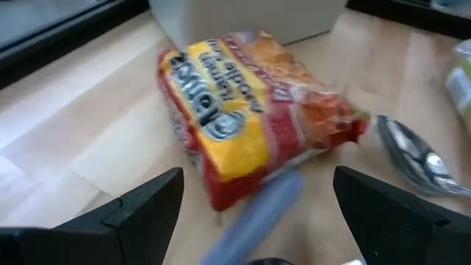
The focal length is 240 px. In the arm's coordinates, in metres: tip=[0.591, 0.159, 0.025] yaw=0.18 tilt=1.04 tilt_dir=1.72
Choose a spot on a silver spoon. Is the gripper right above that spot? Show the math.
Silver spoon: at (416, 154)
Spot straight below the gripper: (256, 188)
Gap right in the picture ≈ 0.100 m
Gap up in the picture ≈ 0.029 m
Picture right, in the arm's axes = (cos(yaw), sin(yaw)) = (cos(0.18), sin(0.18)) = (0.984, 0.179)
Picture up, in the arm's axes = (-sin(yaw), cos(yaw)) = (-0.179, 0.984)
Move = gap right * picture right + gap up * picture up = 0.100 * (0.984, 0.179) + 0.029 * (-0.179, 0.984) = (0.093, 0.046) m
New position = tip + move = (0.591, 0.159) + (0.093, 0.046) = (0.684, 0.205) m
Length of the move = sqrt(0.093^2 + 0.046^2) = 0.104 m
Lined up (within 0.02 m)? 0.104 >= 0.02, so no
